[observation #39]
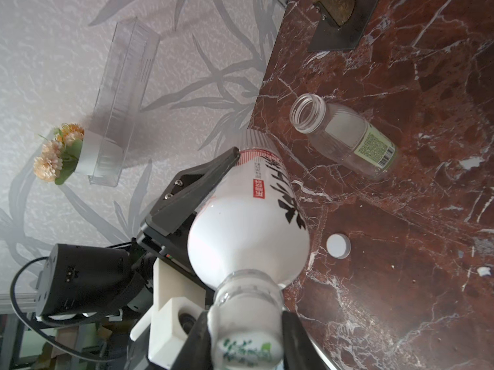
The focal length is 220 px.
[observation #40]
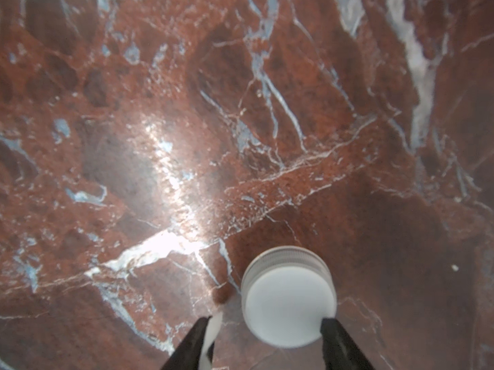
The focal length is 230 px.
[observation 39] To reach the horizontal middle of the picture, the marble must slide left.
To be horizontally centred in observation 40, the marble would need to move right.
